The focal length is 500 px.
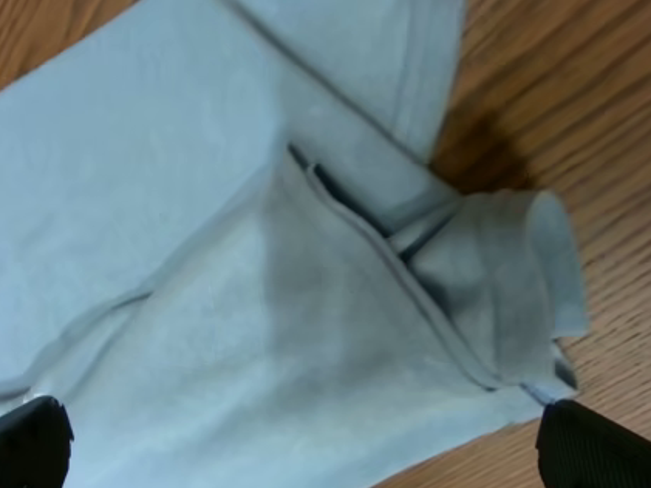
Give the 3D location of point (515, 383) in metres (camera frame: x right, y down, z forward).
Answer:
(0.072, 0.053, 0.194)

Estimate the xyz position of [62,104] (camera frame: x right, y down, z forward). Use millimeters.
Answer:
(-104, -55, 193)

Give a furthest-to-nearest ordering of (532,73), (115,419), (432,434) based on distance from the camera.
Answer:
(115,419) → (432,434) → (532,73)

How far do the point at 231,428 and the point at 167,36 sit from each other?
0.553 ft

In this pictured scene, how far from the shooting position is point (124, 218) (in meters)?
0.207

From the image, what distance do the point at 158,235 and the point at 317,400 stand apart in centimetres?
9.7

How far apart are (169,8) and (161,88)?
28mm

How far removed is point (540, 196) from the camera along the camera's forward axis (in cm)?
16.8

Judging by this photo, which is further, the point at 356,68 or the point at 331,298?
the point at 331,298

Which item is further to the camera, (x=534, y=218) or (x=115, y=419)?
(x=115, y=419)

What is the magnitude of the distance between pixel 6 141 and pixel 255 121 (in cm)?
11.1

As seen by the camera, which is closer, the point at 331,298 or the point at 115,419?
the point at 331,298

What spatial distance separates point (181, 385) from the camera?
0.225 meters

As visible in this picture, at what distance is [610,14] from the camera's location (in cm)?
15.1

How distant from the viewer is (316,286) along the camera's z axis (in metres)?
0.197

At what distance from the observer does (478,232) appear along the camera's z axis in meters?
0.173

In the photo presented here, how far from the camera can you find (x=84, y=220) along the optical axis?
21.1cm

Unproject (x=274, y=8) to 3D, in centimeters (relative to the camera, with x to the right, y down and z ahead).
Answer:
(-1.7, -7.9, 16.6)

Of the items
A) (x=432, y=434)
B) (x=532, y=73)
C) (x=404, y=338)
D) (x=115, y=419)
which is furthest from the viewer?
(x=115, y=419)

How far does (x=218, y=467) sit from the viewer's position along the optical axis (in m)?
0.241

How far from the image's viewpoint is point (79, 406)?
0.240m

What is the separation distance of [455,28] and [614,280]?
0.103 meters

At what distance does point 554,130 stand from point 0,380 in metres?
0.285
